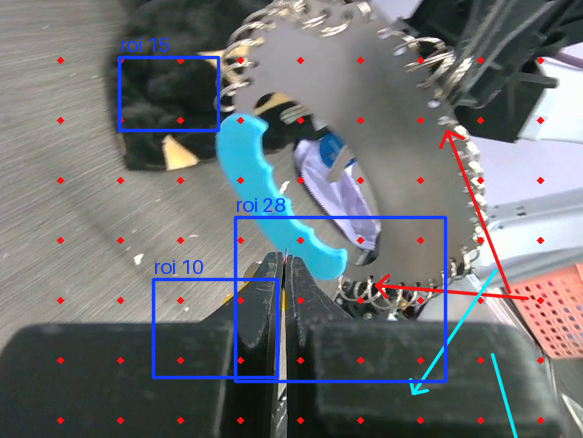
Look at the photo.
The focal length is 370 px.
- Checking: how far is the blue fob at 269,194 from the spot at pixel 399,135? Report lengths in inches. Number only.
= 3.2
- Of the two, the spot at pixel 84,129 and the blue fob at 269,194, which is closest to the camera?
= blue fob at 269,194
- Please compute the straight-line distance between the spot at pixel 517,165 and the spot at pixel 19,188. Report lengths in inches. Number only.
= 29.5
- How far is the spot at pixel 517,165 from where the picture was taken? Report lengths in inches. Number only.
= 27.0
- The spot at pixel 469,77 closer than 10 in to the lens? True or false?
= true
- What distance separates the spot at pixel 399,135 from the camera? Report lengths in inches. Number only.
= 7.6
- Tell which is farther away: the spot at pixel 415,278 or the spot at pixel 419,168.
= spot at pixel 415,278
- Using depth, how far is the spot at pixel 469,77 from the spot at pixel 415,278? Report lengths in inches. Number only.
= 4.8
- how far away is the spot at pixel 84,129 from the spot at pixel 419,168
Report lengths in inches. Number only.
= 12.3
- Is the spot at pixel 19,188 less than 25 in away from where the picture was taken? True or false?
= true
